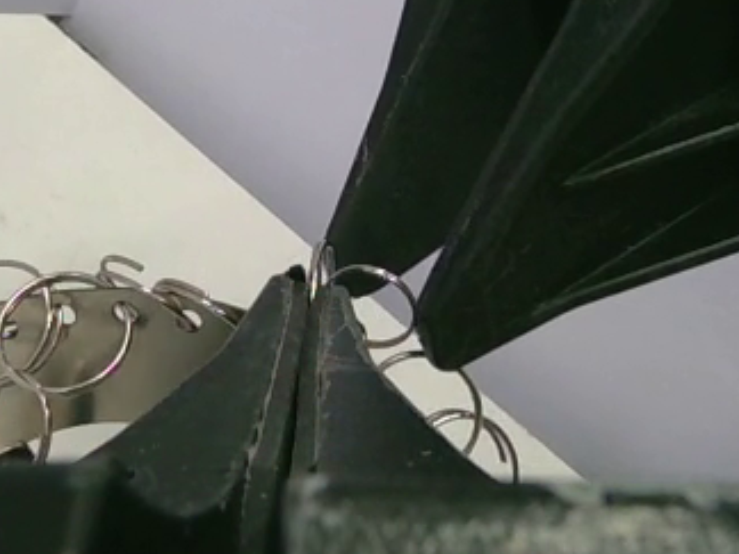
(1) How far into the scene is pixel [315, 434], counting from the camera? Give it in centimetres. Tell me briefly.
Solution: It's roughly 8.5 cm from the lens.
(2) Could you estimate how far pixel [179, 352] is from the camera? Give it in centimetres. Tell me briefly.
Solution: Approximately 16.2 cm.
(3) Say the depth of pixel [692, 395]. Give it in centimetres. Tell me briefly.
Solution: About 68.4 cm.
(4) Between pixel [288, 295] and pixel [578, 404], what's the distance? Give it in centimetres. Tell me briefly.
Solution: ~62.6 cm
